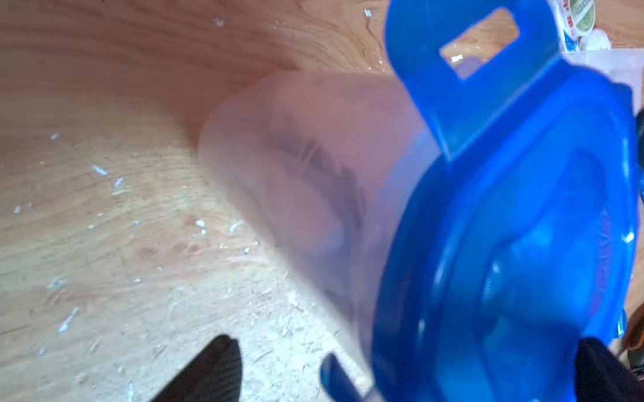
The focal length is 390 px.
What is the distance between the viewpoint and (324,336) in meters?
0.22

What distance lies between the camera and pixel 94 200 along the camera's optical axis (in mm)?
175

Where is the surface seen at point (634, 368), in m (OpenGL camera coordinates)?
(0.317, -0.162, -0.366)

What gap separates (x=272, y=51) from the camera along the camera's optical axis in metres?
0.19

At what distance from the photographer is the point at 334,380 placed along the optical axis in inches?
3.68

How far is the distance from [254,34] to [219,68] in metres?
0.02

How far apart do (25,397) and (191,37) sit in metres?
0.14

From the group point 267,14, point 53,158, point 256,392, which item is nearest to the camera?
point 53,158

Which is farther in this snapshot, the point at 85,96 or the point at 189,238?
the point at 189,238

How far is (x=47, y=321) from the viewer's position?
176 millimetres

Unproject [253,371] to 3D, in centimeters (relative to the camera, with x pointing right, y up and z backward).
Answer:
(-2.9, -7.2, -20.9)

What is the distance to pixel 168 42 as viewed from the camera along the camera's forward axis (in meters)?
0.18

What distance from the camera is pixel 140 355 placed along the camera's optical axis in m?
0.19

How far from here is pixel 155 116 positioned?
0.585 feet

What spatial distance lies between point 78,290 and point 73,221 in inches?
0.95

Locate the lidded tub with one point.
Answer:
(309, 186)

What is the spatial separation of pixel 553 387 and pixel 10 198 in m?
0.18

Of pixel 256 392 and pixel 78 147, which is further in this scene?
pixel 256 392
